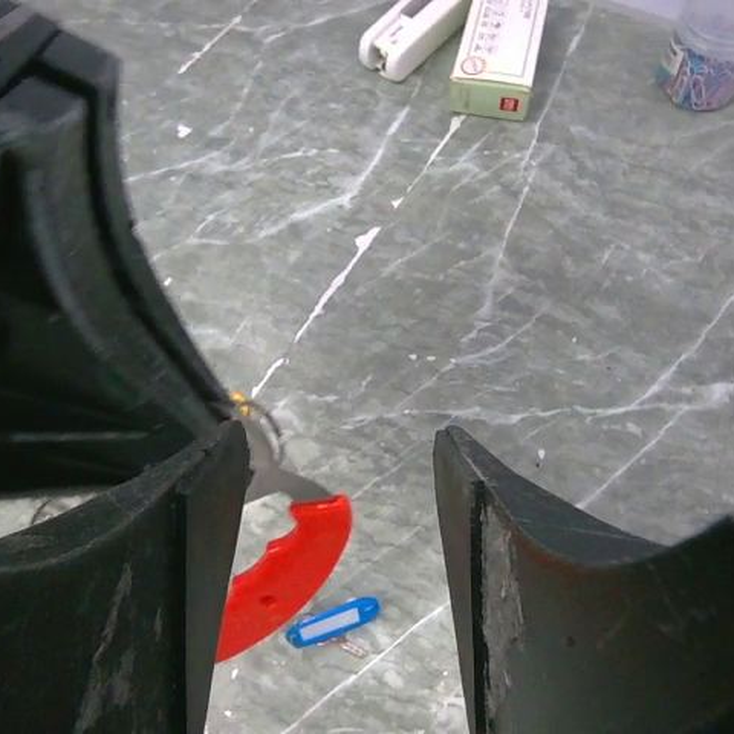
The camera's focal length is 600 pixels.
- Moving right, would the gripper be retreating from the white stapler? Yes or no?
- no
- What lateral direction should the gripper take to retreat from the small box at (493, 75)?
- left
